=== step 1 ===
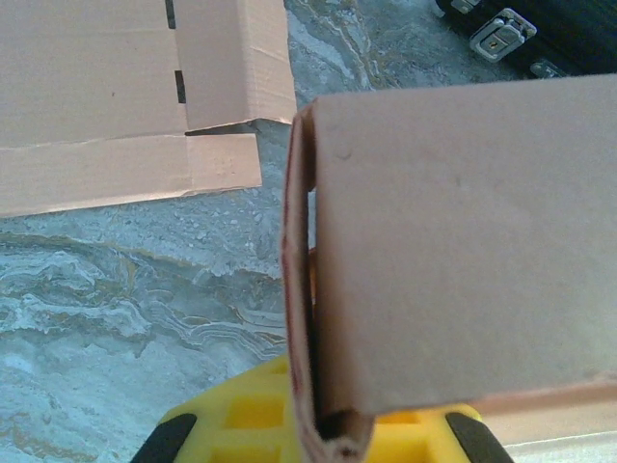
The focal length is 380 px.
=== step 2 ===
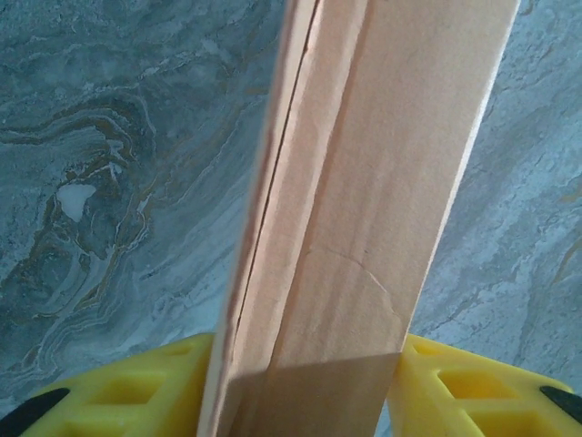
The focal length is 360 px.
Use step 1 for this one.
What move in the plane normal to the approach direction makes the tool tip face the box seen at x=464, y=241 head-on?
1.9cm to the right / 4.8cm up.
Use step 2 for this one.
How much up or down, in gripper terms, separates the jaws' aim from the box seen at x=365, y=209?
4.4cm up.
